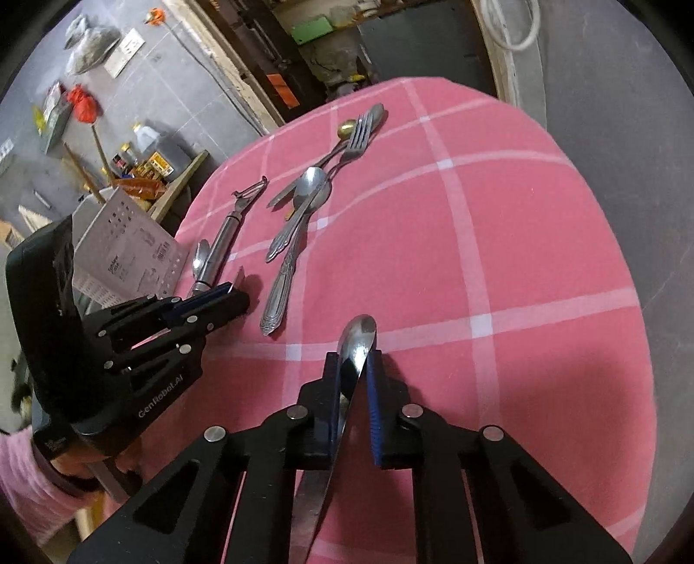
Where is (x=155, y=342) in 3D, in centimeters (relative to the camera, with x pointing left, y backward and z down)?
(11.4, -12.6, 2.9)

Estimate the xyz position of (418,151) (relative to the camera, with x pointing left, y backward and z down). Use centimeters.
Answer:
(-5.7, -19.2, -11.6)

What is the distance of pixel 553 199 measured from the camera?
0.12m

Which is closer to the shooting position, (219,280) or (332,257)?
(332,257)

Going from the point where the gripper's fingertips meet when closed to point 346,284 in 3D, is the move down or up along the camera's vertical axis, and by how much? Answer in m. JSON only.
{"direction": "up", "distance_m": 0.042}

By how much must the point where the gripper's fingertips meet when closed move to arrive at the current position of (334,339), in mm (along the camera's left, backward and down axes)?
(9, -16, -11)

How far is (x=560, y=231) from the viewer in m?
0.11

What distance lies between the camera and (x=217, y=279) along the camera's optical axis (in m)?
0.24

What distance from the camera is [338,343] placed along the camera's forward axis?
14.0cm

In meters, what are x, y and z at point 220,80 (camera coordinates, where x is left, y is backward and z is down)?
(0.353, -0.497, -0.588)

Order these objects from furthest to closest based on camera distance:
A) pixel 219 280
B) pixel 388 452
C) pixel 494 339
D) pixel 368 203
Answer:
pixel 219 280, pixel 368 203, pixel 494 339, pixel 388 452

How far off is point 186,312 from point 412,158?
8.07 inches

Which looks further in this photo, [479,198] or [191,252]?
[191,252]

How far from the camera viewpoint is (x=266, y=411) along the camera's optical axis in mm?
140

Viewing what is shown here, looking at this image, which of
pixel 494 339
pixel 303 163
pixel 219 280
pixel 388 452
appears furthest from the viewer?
pixel 303 163

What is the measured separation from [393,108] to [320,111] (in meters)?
0.12

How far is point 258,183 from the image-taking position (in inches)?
11.51

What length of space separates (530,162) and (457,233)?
0.09m

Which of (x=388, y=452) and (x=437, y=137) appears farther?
(x=437, y=137)

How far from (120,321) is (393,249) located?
7.65 inches

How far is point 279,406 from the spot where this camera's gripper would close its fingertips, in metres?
0.05

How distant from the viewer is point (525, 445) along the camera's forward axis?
78 millimetres

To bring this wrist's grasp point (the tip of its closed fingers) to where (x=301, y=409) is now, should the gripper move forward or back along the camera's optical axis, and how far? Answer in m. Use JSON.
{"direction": "back", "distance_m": 0.047}

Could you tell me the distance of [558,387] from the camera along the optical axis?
0.08 m

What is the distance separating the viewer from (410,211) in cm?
15.8

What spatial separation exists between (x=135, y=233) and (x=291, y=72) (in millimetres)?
1345

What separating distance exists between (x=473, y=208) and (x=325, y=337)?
0.369ft
